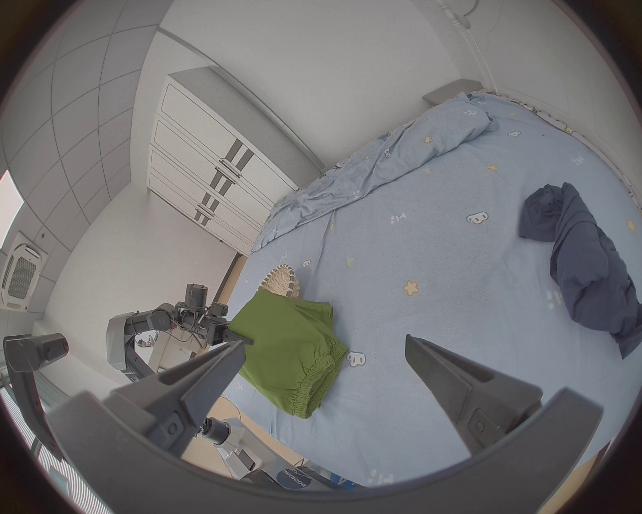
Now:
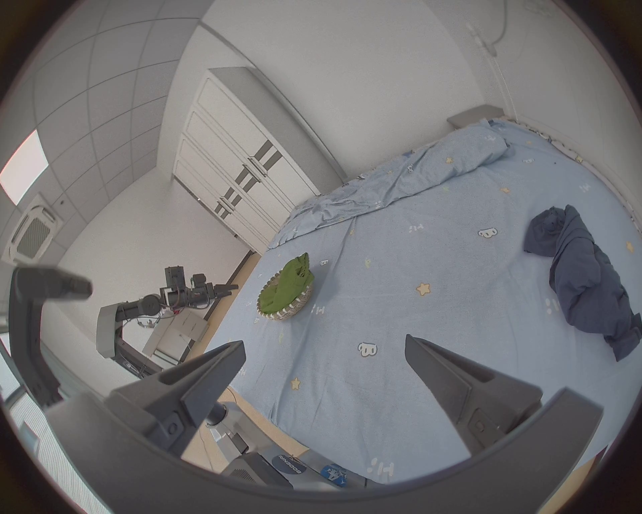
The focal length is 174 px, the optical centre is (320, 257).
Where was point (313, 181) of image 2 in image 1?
[289, 176]
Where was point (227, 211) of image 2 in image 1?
[206, 217]
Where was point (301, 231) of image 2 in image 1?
[281, 230]
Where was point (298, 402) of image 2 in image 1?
[295, 415]
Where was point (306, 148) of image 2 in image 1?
[279, 142]
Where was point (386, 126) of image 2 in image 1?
[359, 110]
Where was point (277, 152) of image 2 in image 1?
[248, 150]
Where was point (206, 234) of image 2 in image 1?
[190, 243]
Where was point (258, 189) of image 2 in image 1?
[234, 191]
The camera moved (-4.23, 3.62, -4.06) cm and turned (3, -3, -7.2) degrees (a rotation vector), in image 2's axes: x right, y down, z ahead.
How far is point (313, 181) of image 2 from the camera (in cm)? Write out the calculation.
Match in image 1: (289, 176)
Lens distortion: small
With the camera's turn undone = (289, 176) rotated by (-3, 3, 7.2) degrees = (308, 185)
Parallax in x = 308 - 313 = -5 px, too small to triangulate
Estimated depth ~ 144.1 cm
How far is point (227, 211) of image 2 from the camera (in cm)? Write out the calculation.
Match in image 1: (206, 217)
Lens distortion: too large to triangulate
Estimated depth ~ 212.1 cm
